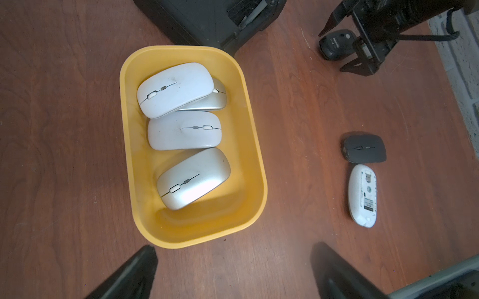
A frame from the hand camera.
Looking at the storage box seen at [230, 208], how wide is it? It's about 16.5 cm across.
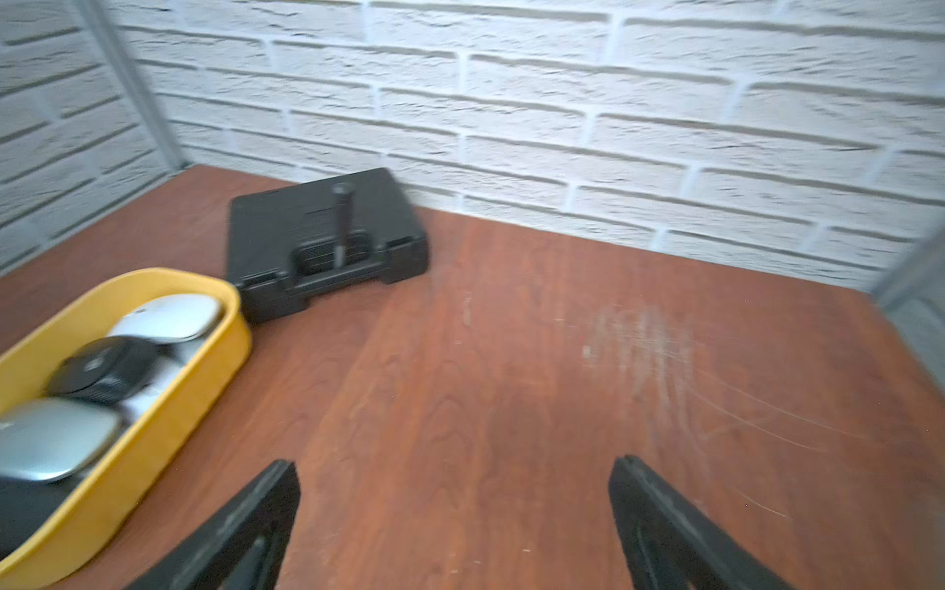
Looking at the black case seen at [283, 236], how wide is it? It's about 22.2 cm across.
